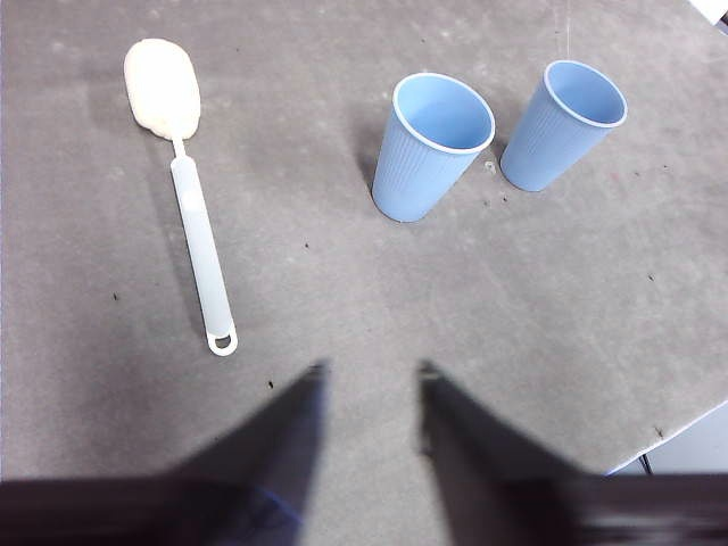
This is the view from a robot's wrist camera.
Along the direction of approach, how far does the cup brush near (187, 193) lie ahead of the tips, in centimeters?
About 27.5 cm.

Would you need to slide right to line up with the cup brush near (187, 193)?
No.

